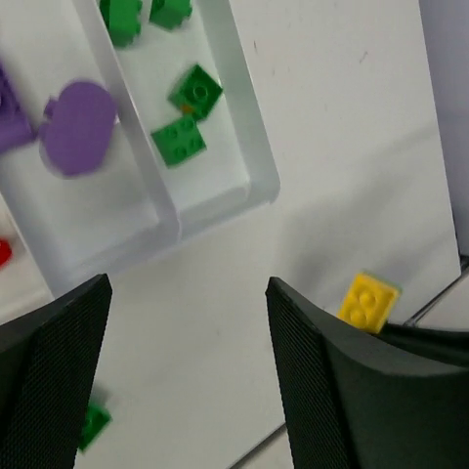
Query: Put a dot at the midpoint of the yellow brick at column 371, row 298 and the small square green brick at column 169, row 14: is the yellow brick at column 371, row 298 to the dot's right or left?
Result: right
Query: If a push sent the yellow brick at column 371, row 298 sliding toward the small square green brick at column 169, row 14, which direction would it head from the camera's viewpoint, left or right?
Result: left
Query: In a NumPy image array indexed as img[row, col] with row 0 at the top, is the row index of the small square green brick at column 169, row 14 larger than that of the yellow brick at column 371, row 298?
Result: no
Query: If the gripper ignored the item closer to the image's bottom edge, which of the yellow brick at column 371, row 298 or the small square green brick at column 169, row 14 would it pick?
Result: the small square green brick
